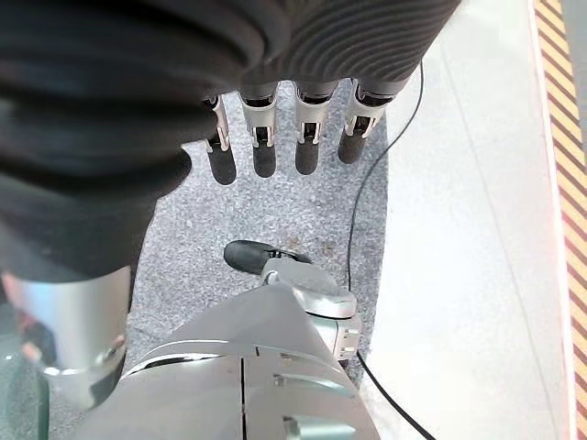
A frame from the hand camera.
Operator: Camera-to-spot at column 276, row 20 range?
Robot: about 6 centimetres
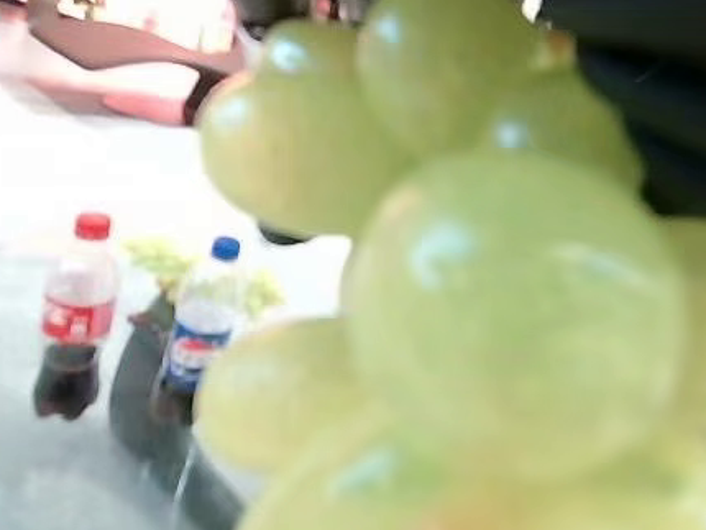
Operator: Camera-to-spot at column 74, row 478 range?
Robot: about 51 centimetres
